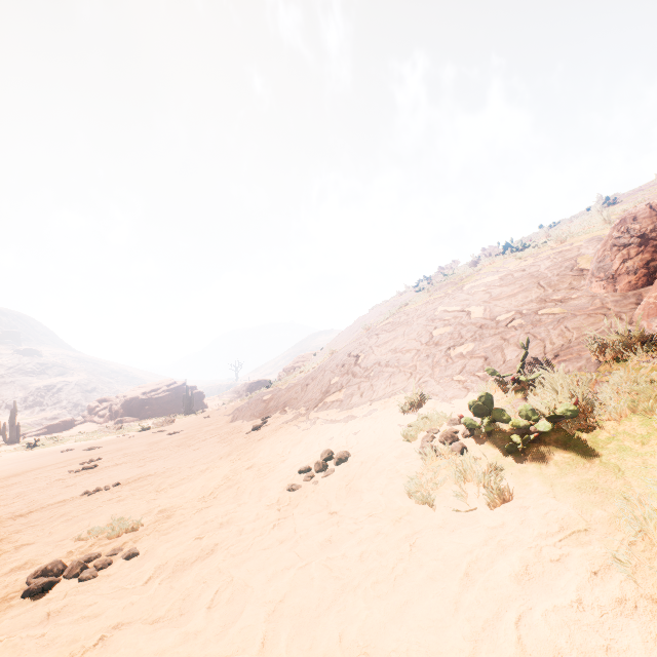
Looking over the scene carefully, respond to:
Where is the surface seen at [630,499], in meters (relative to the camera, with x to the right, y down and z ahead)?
(1.85, 1.04, 2.01)

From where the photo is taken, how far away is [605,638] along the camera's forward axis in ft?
4.48

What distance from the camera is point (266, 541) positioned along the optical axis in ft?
9.36

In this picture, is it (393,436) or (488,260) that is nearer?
(393,436)

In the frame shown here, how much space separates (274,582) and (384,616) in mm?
882

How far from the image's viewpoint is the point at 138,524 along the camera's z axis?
3.82 m

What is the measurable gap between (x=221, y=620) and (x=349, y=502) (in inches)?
57.0

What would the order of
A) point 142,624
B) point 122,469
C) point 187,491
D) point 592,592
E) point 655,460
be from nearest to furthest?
point 592,592, point 142,624, point 655,460, point 187,491, point 122,469

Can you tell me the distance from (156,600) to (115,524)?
6.99 feet

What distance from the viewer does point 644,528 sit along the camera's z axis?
5.72 feet

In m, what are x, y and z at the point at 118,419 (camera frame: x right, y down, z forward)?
(-24.42, 10.57, 38.22)

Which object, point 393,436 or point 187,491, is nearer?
point 393,436

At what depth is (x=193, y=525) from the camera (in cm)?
358

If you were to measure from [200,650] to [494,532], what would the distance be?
6.16 feet

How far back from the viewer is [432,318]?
7.91m

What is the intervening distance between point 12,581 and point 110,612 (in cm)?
149

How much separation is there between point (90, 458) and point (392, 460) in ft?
36.7

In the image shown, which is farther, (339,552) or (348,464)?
(348,464)

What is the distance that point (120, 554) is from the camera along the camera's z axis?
316 centimetres

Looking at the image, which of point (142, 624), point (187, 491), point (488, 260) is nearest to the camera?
point (142, 624)

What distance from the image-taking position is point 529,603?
1618 millimetres

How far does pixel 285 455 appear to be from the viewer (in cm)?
537

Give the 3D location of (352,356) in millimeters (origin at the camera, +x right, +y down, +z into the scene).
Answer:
(677, 792, 9219)
